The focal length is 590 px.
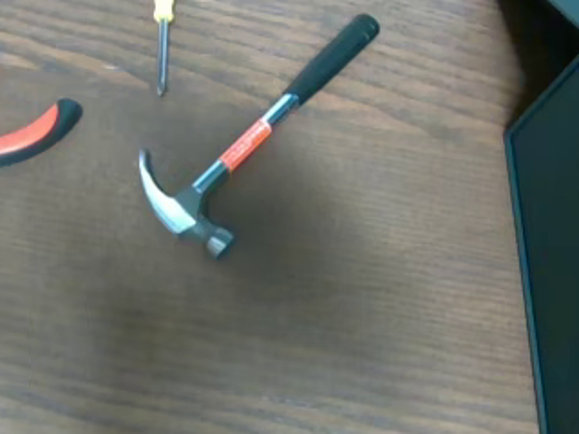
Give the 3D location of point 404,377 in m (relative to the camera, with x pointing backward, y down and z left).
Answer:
(-0.285, 0.078, -0.056)

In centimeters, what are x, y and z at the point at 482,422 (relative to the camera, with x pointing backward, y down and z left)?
(-28.3, 10.0, -9.3)

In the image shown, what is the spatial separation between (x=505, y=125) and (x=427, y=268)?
111 mm

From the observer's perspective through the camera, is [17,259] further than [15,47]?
No

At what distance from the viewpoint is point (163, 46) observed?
0.335 m

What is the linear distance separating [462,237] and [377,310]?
0.217 ft

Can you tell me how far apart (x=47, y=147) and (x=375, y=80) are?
0.620 feet

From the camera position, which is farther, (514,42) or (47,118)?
(514,42)

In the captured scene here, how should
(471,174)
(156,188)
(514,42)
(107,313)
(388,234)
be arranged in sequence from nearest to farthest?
(107,313), (156,188), (388,234), (471,174), (514,42)

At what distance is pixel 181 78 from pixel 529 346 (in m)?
0.235

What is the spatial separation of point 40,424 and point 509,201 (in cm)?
26.9

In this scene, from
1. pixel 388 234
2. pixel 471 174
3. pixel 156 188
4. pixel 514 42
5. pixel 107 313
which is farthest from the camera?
pixel 514 42

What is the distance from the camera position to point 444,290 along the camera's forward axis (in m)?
0.308

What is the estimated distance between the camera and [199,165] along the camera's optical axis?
311 mm

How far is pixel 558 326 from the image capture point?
0.284 metres

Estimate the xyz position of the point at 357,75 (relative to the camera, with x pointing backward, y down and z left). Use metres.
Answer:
(-0.356, -0.083, -0.040)

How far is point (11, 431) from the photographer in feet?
0.794

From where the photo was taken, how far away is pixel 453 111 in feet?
1.174

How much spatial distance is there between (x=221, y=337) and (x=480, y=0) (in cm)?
28.2

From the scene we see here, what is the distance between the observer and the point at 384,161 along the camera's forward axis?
334 millimetres

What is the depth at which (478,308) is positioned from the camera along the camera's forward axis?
0.308 metres

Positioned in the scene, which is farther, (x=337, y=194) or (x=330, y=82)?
(x=330, y=82)

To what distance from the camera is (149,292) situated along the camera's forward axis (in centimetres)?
27.8
